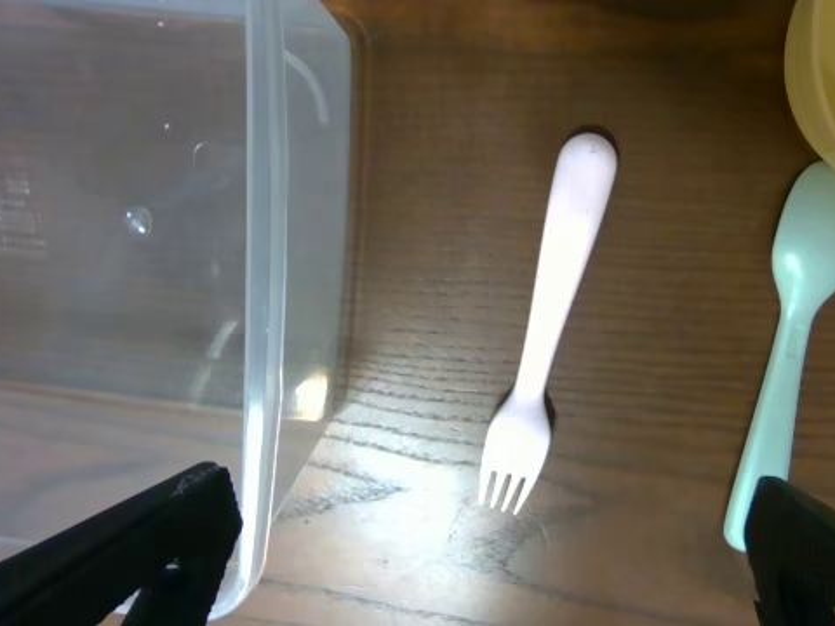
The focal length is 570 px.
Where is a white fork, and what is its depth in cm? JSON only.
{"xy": [517, 440], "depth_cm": 22.8}
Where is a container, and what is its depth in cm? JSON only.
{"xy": [143, 115], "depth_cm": 21.8}
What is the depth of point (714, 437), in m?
0.23
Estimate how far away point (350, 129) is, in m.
0.21
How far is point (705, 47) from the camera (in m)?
0.20
